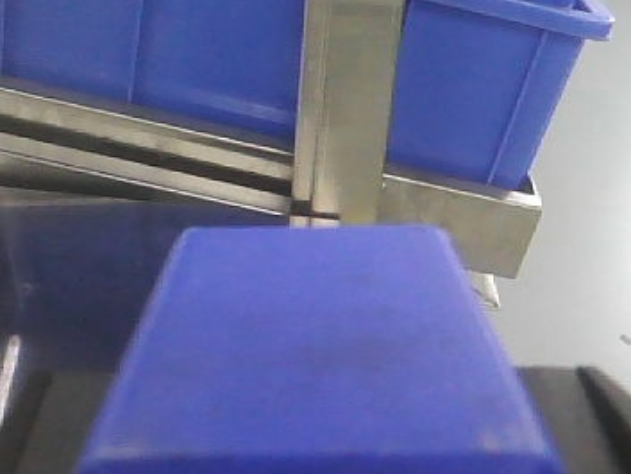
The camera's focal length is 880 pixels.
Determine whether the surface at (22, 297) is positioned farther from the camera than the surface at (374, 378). Yes
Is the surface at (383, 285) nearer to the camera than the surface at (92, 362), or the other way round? The nearer one is the surface at (383, 285).
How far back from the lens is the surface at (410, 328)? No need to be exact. The depth is 9 cm.
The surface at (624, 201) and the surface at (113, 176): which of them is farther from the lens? The more distant is the surface at (624, 201).
